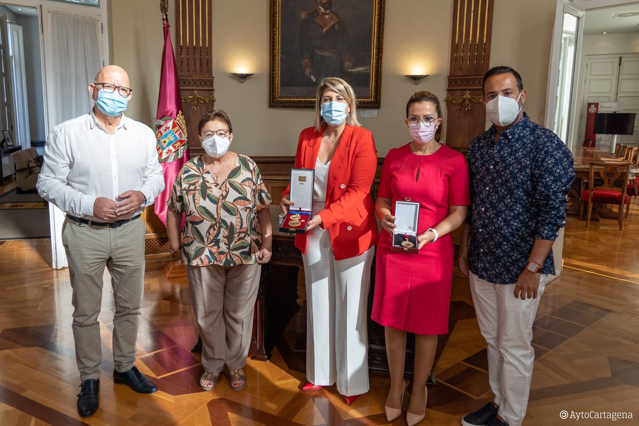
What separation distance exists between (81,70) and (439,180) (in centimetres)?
407

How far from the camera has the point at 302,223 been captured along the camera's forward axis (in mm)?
2342

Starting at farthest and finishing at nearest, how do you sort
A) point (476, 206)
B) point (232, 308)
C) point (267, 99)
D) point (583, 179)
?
point (583, 179) → point (267, 99) → point (232, 308) → point (476, 206)

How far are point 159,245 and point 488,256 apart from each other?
12.5 feet

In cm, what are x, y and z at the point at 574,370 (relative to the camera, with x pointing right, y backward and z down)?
(163, -309, 100)

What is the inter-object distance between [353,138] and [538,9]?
334 centimetres

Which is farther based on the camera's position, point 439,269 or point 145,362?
point 145,362

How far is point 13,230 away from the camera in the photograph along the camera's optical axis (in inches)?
251

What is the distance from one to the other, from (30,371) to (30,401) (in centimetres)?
38

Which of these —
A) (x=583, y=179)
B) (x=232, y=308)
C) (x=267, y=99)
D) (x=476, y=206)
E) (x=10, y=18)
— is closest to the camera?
(x=476, y=206)

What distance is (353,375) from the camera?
264 cm

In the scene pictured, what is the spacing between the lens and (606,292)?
15.1 feet

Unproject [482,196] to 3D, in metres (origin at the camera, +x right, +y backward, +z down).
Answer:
(0.75, -2.23, -0.07)

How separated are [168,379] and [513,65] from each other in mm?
4201

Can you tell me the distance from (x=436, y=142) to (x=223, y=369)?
1869 mm

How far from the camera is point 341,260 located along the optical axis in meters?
2.48

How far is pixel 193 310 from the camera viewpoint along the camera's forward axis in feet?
8.78

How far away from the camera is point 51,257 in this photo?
17.4 ft

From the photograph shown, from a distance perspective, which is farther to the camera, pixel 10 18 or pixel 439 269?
pixel 10 18

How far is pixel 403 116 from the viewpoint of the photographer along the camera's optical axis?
5.31 metres

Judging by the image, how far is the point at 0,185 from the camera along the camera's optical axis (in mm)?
9820

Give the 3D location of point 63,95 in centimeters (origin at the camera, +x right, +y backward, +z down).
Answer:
(-251, -476, -115)

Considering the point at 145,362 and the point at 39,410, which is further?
the point at 145,362
